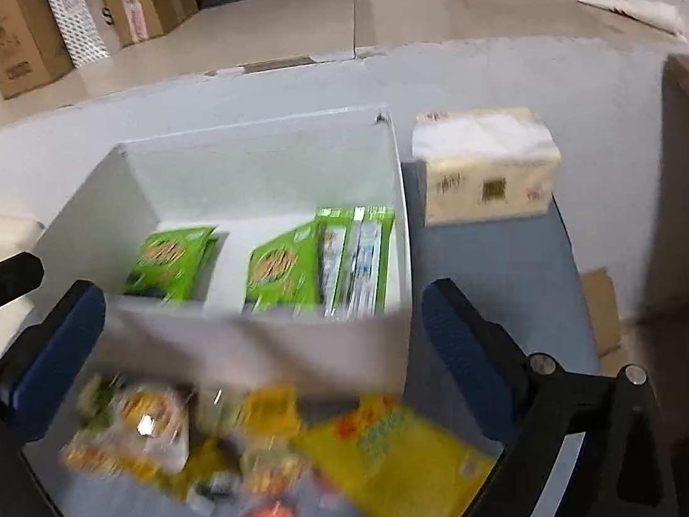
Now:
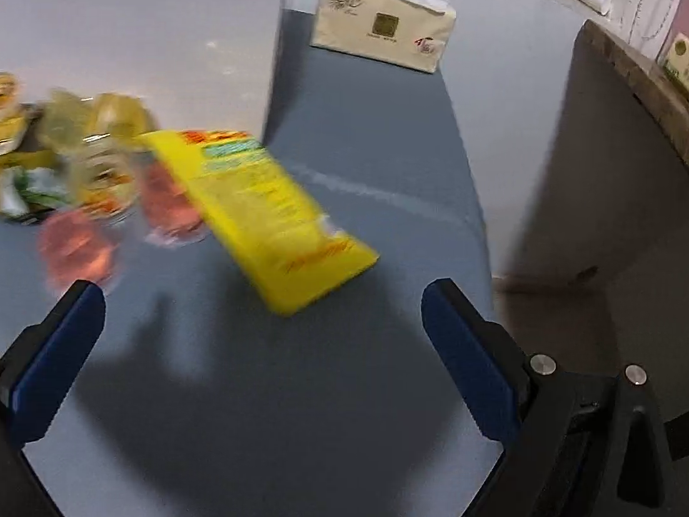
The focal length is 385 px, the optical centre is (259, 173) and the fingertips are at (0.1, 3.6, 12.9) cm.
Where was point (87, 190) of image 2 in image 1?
[263, 481]
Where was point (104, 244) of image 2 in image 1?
[286, 515]
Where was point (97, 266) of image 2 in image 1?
out of view
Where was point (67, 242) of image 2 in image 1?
out of view
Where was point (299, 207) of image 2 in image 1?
[443, 468]
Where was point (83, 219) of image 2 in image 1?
[268, 513]
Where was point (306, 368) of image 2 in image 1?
out of view
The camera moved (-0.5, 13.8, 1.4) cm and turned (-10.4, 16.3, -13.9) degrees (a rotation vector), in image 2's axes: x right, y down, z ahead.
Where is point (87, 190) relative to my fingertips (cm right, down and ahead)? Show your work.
Same point in image 1: (263, 481)
Lens distortion: too large to triangulate
Depth by eye ≈ 18.8 cm
Right of the camera ≈ -9.0 cm
Down from the camera ≈ 0.9 cm
Offset = (right, down, depth) − fingertips = (-9.0, 0.9, 18.8) − (0.1, 3.6, 12.9) = (-9.1, -2.7, 5.9) cm
Would the fingertips close on that exact spot? no
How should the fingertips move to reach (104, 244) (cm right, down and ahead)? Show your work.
Same point in image 1: (286, 515)
Lens distortion: too large to triangulate
Depth by eye ≈ 18.1 cm
Right of the camera ≈ -7.8 cm
Down from the camera ≈ 3.6 cm
Offset = (right, down, depth) − fingertips = (-7.8, 3.6, 18.1) − (0.1, 3.6, 12.9) = (-7.9, 0.0, 5.2) cm
Would the fingertips close on that exact spot? no
